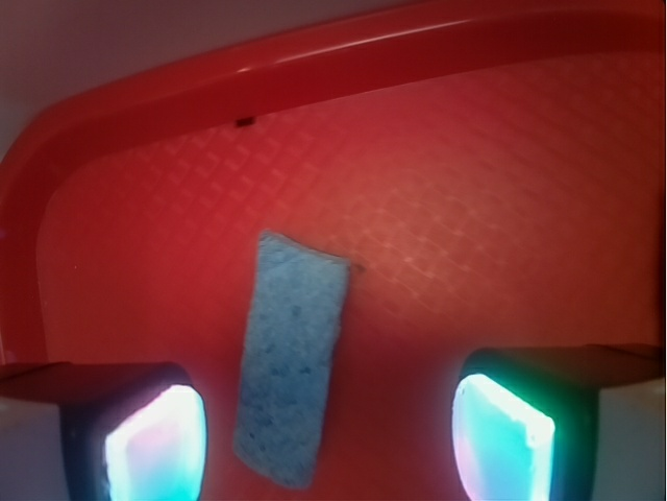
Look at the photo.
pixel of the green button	No green button visible
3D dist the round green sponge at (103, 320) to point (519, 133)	Can't see any round green sponge
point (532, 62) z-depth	11.1 cm
